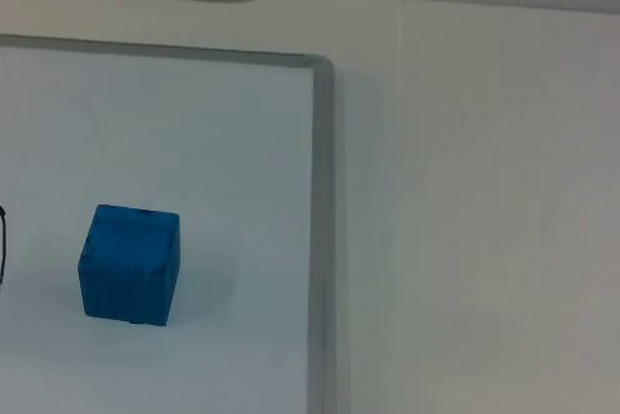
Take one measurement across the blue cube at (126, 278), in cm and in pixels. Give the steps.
Real span ≈ 6.6 cm
Opposite edges: (121, 320), (136, 209)
Span in pixels = √((136 − 121)² + (320 − 209)²) = 112 px
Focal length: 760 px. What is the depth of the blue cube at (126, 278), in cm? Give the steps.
Depth = focal length × real span ÷ span in pixels = 760 × 6.6 ÷ 112 = 44.8 cm
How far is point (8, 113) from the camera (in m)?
0.578
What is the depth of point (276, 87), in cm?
60.0
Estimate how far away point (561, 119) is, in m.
0.581
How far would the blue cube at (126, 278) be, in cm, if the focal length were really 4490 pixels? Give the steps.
Depth = focal length × real span ÷ span in pixels = 4490 × 6.6 ÷ 112 = 264.6 cm
